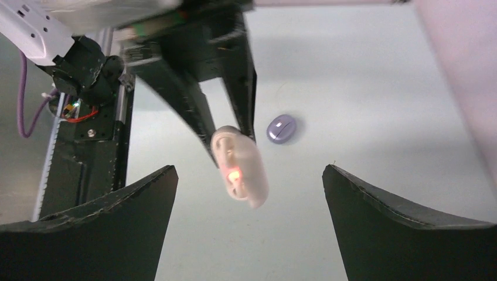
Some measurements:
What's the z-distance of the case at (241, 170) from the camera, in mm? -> 181
